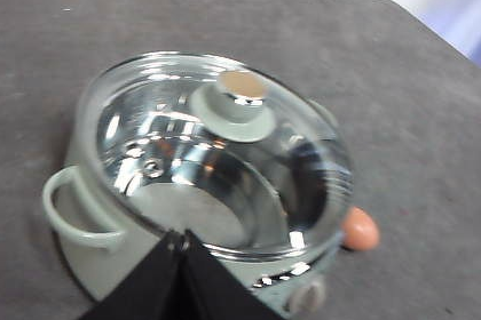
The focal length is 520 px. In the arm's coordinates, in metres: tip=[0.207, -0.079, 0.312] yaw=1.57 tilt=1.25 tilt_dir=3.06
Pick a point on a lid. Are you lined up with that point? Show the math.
Lid: at (218, 152)
Where the gripper would land if lowered straight down: below the image
Gap right in the image: about 0.096 m
Gap up in the image: about 0.315 m
Image right, in the arm's axes = (cos(yaw), sin(yaw)) = (cos(1.57), sin(1.57)) = (0.001, 1.000)
Image up, in the arm's axes = (-sin(yaw), cos(yaw)) = (-1.000, 0.001)
Move = gap right * image right + gap up * image up = 0.096 * (0.001, 1.000) + 0.315 * (-1.000, 0.001) = (-0.315, 0.096) m
Goal = tip + move = (0.207, -0.079) + (-0.315, 0.096) = (-0.108, 0.017) m
Distance to move = sqrt((-0.315)^2 + 0.096^2) = 0.329 m
Lined up (within 0.02 m)? 0.329 >= 0.02, so no
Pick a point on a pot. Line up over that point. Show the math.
Pot: at (92, 255)
Where the gripper would land if lowered straight down: below the image
Gap right in the image: about -0.015 m
Gap up in the image: about 0.160 m
Image right, in the arm's axes = (cos(yaw), sin(yaw)) = (cos(1.57), sin(1.57)) = (0.001, 1.000)
Image up, in the arm's axes = (-sin(yaw), cos(yaw)) = (-1.000, 0.001)
Move = gap right * image right + gap up * image up = -0.015 * (0.001, 1.000) + 0.160 * (-1.000, 0.001) = (-0.160, -0.015) m
Goal = tip + move = (0.207, -0.079) + (-0.160, -0.015) = (0.047, -0.094) m
Distance to move = sqrt((-0.160)^2 + (-0.015)^2) = 0.161 m
Lined up before the move (within 0.02 m)? 0.161 >= 0.02, so no
